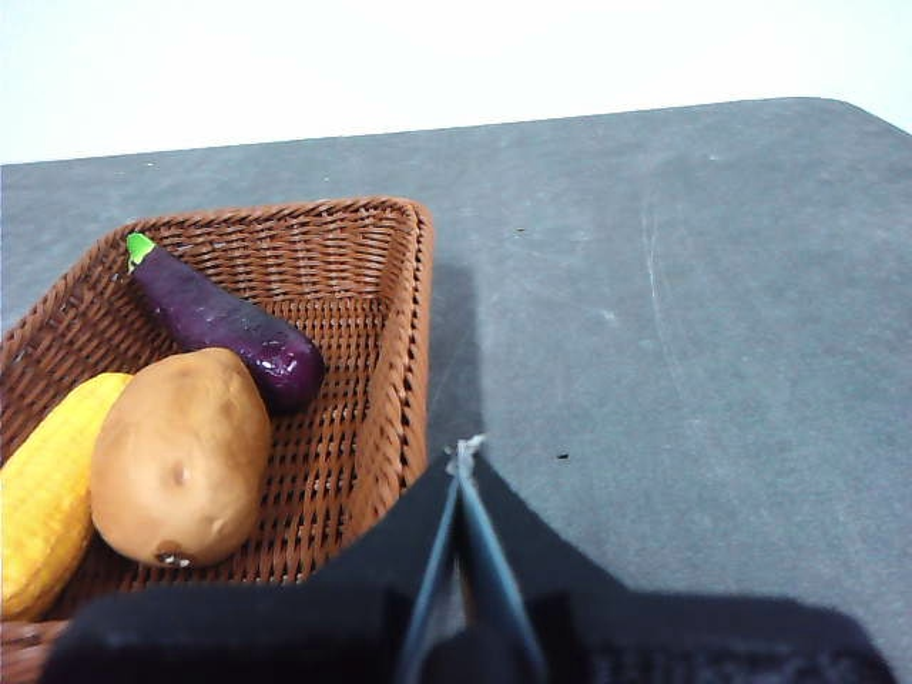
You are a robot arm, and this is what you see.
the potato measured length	8.2 cm.
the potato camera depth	21.9 cm.
